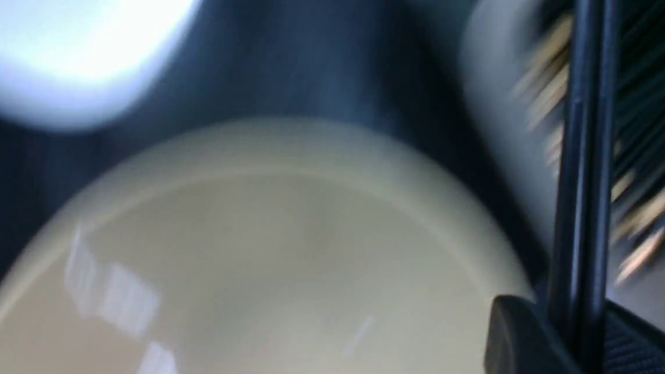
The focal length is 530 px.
Q: Work out how far the black chopsticks seen at 583,154 is from the camera's viewpoint.
(1) 2.0in
(2) 4.2in
A: 2
Q: Work out how far point 295,294 is from the camera's viewpoint.
(1) 5.1in
(2) 34.1in
(3) 18.1in
(4) 9.6in
A: 4
Q: Work out how far point 597,102 is from the camera's viewpoint.
(1) 7.1in
(2) 4.2in
(3) 2.5in
A: 2
